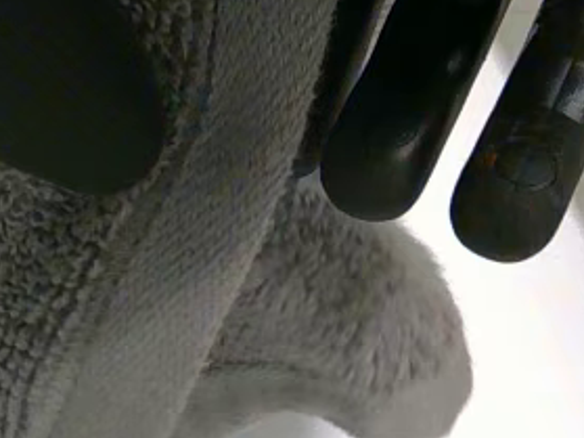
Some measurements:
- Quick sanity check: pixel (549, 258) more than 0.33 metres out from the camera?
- Yes
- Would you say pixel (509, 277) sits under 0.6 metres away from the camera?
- Yes
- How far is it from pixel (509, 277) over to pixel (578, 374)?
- 0.073 metres
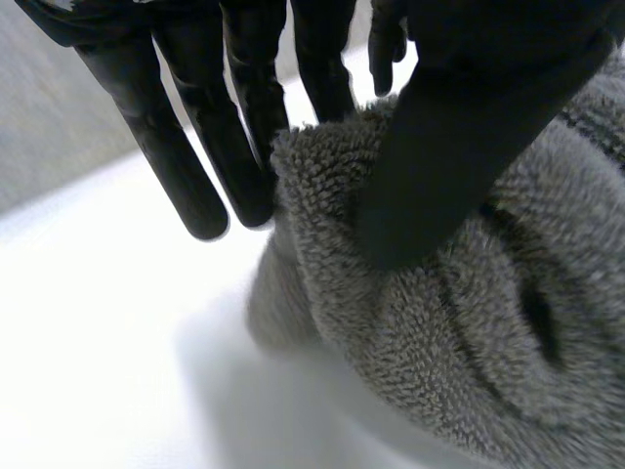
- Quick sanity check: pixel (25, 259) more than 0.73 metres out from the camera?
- No
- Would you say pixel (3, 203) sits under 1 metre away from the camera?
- Yes
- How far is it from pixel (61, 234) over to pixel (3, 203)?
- 0.257 metres
